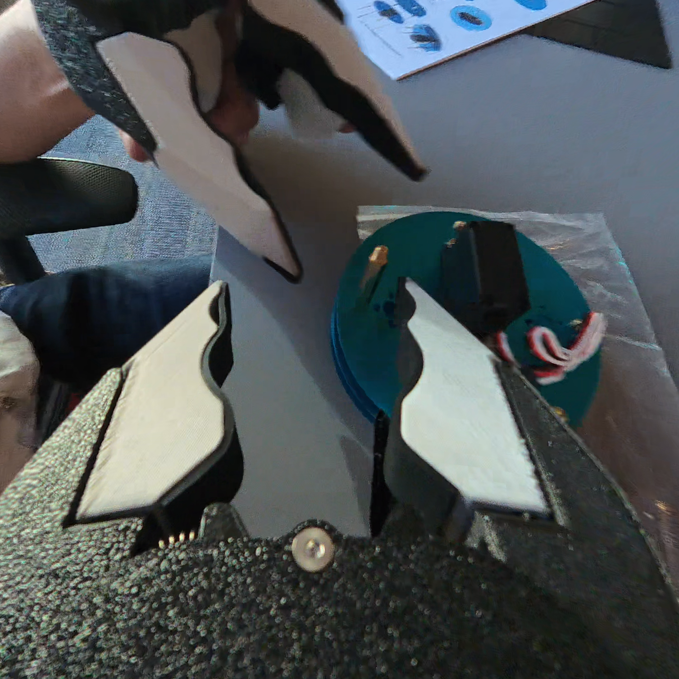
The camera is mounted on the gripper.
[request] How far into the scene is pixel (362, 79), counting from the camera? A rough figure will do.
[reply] 14 cm.
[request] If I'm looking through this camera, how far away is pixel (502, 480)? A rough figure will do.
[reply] 7 cm.
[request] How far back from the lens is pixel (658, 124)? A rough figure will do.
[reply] 31 cm.
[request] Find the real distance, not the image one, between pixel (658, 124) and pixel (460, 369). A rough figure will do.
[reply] 37 cm.
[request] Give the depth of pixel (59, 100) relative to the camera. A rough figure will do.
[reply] 23 cm.
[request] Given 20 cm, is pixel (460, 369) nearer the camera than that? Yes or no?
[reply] Yes.
